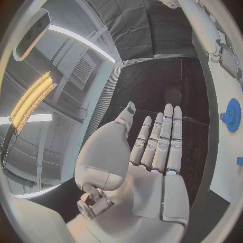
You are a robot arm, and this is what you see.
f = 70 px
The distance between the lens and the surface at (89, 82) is 2.2 m.
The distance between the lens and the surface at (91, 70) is 2.1 m.
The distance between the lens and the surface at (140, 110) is 0.9 m.
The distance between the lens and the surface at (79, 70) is 1.9 m.
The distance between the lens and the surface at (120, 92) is 1.2 m.
